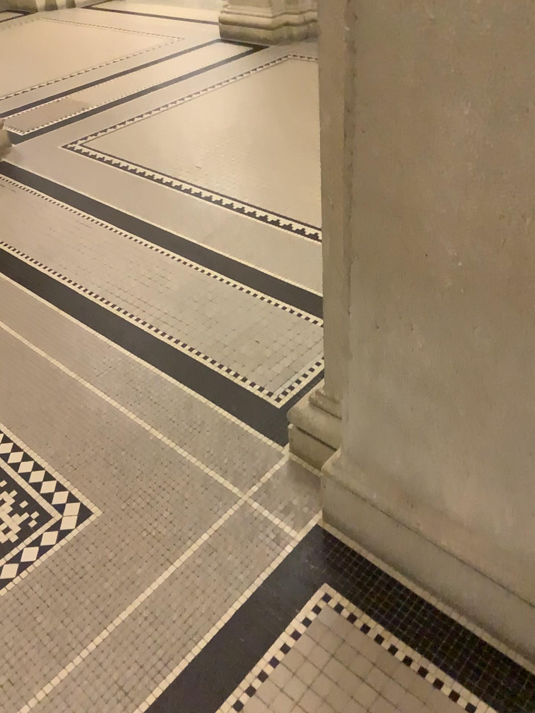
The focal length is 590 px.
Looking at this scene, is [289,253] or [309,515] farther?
[289,253]

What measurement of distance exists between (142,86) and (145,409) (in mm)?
3802

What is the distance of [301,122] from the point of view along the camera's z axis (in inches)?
156

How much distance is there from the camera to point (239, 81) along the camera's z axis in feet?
15.7

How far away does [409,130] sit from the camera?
0.86 metres

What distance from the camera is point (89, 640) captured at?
1425 mm

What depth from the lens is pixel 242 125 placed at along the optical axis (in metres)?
4.01

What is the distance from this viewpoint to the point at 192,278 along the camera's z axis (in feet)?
8.56

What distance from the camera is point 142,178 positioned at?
137 inches

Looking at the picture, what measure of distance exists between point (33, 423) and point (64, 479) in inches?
11.7

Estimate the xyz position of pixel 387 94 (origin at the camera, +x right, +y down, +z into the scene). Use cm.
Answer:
(17, -37, 85)

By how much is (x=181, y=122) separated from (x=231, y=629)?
3598 mm

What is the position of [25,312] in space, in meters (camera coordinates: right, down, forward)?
(-1.03, -0.16, 2.53)

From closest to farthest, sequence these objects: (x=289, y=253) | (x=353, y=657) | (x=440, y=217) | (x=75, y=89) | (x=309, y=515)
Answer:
(x=440, y=217) < (x=353, y=657) < (x=309, y=515) < (x=289, y=253) < (x=75, y=89)

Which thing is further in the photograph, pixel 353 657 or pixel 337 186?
pixel 353 657

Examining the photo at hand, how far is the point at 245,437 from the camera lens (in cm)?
189

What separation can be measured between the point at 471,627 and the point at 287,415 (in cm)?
79

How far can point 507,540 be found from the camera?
1.19 metres

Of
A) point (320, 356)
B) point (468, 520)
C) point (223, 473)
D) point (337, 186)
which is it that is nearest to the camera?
point (337, 186)

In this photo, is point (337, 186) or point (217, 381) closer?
point (337, 186)

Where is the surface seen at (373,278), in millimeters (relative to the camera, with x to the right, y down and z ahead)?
(194, -127, 1071)

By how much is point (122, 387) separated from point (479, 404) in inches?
54.4

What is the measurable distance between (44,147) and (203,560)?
11.0 ft
